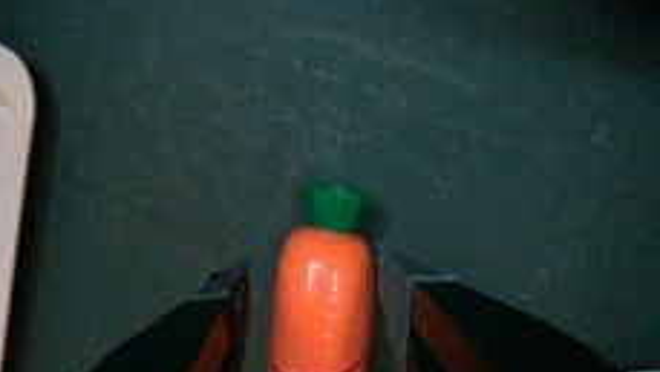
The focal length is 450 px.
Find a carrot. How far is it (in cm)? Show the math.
Location: (327, 281)
Endpoints: (271, 333), (369, 342)
Size in pixels = sqrt((369 - 271)^2 + (342 - 333)^2) = 98 px
Physical size: about 3.4 cm
Distance from the camera = focal length * physical size / size in pixels = 450 * 3.4 / 98 = 15.6 cm
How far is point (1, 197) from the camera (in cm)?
21.5
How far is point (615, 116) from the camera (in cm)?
16.5
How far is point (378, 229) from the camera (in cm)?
18.3
